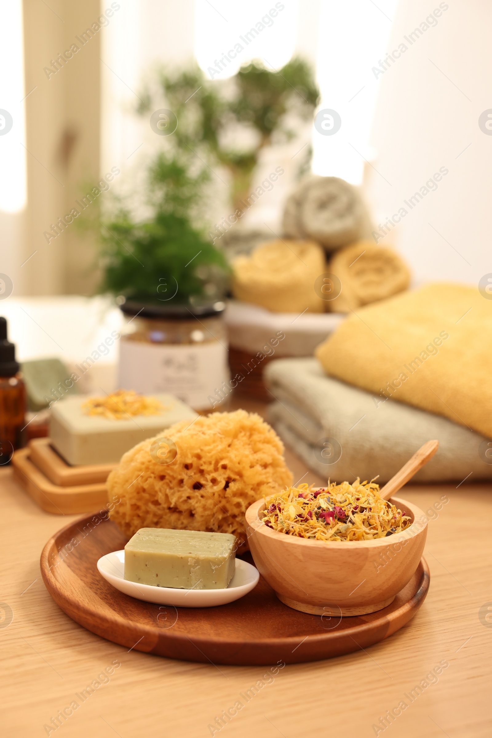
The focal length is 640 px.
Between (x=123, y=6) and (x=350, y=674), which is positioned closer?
(x=350, y=674)

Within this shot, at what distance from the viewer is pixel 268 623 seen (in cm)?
43

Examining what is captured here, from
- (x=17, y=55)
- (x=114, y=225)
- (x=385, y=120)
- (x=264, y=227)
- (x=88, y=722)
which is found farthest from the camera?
(x=17, y=55)

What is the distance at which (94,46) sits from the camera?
2467mm

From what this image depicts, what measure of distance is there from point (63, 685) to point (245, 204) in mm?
1257

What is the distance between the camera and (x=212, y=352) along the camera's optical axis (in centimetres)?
88

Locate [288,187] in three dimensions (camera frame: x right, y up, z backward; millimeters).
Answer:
(137, 584, -2072)

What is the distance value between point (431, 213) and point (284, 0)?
1.00 m

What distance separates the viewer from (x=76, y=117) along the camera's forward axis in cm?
256

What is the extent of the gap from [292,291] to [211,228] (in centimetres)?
17

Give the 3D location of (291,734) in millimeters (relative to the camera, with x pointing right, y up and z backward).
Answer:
(25, -201, -354)

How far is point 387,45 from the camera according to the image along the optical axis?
1466 millimetres

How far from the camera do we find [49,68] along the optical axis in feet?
8.04

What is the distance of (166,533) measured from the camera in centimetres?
47

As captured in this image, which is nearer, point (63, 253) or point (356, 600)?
point (356, 600)

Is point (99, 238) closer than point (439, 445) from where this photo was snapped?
No

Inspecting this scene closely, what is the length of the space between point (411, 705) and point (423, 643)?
63mm

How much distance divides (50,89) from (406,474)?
95.1 inches

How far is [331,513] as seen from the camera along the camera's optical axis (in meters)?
0.45

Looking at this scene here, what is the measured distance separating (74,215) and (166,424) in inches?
22.2

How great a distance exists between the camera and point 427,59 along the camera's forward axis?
1.32m

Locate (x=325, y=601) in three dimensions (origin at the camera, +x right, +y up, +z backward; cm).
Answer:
(5, -16, -43)

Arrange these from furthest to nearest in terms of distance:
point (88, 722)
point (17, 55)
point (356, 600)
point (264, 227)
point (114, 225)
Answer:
point (17, 55) → point (264, 227) → point (114, 225) → point (356, 600) → point (88, 722)
